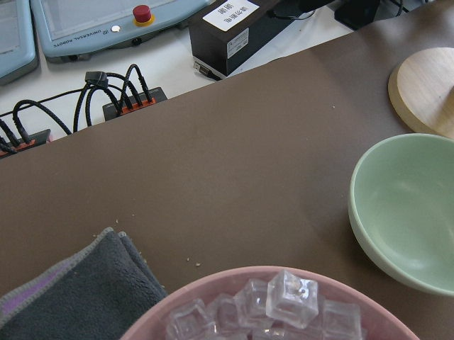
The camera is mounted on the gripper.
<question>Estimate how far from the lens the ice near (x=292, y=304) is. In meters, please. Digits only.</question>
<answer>0.186</answer>
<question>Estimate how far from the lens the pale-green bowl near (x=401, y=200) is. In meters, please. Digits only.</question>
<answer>0.300</answer>
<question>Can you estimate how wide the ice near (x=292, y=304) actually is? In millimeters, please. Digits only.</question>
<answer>30</answer>
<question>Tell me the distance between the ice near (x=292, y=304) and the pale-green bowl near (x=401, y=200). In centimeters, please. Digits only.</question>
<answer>17.4</answer>
